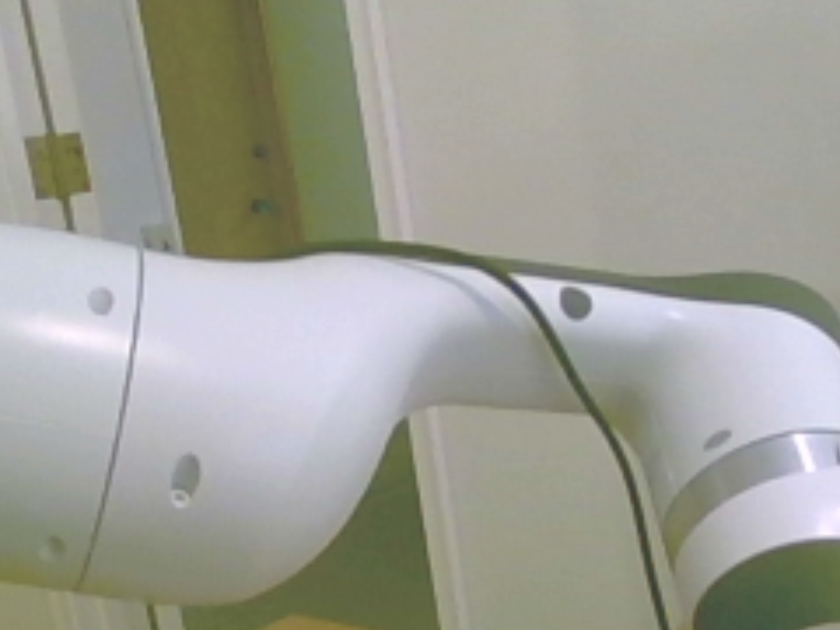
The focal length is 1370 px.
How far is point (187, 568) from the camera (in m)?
0.397
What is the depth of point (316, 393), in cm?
40.0
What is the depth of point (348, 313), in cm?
43.1
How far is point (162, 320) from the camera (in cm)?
38.2
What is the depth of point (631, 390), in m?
0.554
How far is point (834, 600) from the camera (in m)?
0.471
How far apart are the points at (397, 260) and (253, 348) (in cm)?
10.8
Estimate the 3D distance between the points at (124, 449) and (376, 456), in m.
0.080
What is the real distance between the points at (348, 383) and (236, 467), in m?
0.045
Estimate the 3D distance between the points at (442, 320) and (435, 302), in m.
0.007
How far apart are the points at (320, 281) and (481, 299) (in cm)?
8.3
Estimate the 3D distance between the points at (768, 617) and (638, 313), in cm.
13.5
